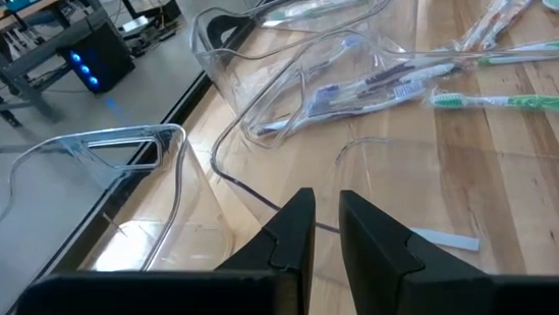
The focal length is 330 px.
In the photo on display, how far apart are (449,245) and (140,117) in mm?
2801

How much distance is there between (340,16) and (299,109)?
0.943 feet

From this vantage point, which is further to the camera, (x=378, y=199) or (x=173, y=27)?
(x=173, y=27)

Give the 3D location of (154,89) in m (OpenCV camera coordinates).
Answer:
(-1.145, -0.627, 3.070)

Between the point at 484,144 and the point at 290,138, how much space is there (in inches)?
7.31

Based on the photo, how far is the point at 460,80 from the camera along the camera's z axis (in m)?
0.340

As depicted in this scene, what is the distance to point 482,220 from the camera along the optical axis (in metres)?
0.221

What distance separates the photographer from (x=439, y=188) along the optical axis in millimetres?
251

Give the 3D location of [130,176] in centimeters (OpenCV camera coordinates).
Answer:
(-16.9, 2.2, 38.4)

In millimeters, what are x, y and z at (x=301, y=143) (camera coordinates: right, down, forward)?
(24, -15, 347)

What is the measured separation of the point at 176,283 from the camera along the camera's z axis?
1.40 inches

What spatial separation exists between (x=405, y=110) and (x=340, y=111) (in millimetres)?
68

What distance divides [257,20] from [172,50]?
3.432 m

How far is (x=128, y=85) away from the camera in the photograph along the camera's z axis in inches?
132.51

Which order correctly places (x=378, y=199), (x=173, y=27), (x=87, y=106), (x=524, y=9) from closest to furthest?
(x=378, y=199) < (x=524, y=9) < (x=87, y=106) < (x=173, y=27)

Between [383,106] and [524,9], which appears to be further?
[524,9]

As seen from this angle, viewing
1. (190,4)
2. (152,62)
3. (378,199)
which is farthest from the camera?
(190,4)

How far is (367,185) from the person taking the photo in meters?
0.278

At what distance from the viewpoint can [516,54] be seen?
0.335 m

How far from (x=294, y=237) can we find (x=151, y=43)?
4.573 metres

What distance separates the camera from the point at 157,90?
9.946 feet

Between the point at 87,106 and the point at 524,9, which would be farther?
the point at 87,106

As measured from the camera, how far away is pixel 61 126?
3089mm
